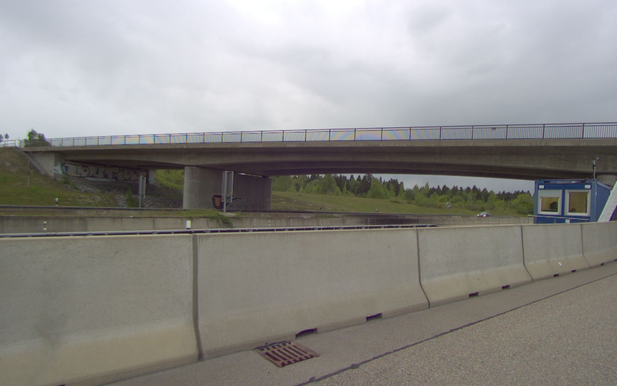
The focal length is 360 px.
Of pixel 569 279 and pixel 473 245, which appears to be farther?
pixel 569 279

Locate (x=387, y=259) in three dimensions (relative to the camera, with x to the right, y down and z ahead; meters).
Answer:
(1.13, 0.92, 5.17)

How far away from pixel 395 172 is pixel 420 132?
12971 millimetres

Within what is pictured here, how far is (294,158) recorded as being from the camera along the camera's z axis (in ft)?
126

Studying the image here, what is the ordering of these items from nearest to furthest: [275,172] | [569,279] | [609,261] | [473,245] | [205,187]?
[473,245]
[569,279]
[609,261]
[205,187]
[275,172]

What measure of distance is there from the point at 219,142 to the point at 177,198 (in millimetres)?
14708

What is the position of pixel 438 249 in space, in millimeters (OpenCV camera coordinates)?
(2124, 892, 5904)

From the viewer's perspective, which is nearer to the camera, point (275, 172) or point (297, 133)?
point (297, 133)

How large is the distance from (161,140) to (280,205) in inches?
958

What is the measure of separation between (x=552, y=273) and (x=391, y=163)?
104 ft

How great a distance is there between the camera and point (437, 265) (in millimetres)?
5864

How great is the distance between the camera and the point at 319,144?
3501 cm

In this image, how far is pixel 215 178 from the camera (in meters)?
45.5

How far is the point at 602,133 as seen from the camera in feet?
87.6

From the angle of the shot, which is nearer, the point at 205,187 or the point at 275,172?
the point at 205,187

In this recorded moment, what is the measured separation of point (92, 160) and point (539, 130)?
190 ft

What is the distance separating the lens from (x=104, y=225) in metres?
19.4

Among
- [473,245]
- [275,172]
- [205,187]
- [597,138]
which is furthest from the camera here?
[275,172]

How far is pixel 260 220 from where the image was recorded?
26.7 m

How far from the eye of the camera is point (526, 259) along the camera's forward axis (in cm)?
775

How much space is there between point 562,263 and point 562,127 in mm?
24014

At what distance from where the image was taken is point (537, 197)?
18431 millimetres

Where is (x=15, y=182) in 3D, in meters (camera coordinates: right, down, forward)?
(-36.66, -1.27, 45.47)
